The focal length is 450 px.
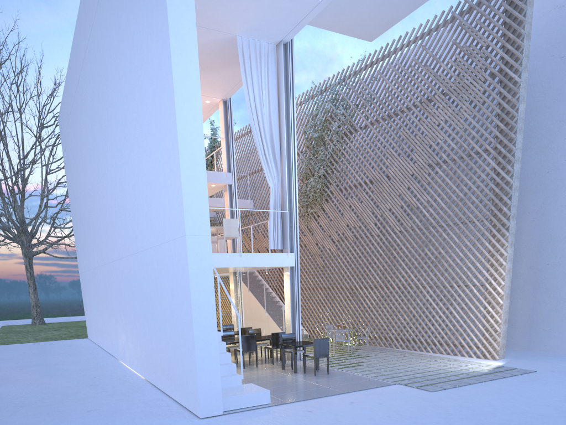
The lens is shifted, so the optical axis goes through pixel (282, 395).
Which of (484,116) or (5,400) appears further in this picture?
(484,116)

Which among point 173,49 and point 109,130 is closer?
point 173,49

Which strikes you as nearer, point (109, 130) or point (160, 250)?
point (160, 250)

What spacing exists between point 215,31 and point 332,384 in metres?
4.10

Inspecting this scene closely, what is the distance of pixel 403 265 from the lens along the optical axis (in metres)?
6.55

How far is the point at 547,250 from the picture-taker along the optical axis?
590cm

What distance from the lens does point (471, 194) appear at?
5.55m

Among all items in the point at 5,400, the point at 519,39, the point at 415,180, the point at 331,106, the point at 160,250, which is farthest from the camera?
the point at 331,106

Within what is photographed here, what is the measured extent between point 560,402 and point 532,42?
16.2 ft

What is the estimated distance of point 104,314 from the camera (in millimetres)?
7424

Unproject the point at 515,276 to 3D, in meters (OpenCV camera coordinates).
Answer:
(3.24, -1.65, 6.33)

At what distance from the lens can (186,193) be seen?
3233 millimetres

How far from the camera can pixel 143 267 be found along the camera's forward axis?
180 inches

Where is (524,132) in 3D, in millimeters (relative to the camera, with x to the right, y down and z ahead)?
(3155, -3427, 5933)

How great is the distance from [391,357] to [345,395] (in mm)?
2186

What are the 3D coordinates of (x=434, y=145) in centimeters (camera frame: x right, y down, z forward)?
(194, -320, 584)

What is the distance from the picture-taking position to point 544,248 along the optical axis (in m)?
5.93

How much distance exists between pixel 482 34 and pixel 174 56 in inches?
163

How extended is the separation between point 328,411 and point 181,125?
233 centimetres

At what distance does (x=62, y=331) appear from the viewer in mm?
12179

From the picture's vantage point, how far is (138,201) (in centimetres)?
435

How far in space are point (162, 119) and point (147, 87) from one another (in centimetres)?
47

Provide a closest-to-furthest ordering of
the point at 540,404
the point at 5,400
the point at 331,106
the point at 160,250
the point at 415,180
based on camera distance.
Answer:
1. the point at 540,404
2. the point at 160,250
3. the point at 5,400
4. the point at 415,180
5. the point at 331,106
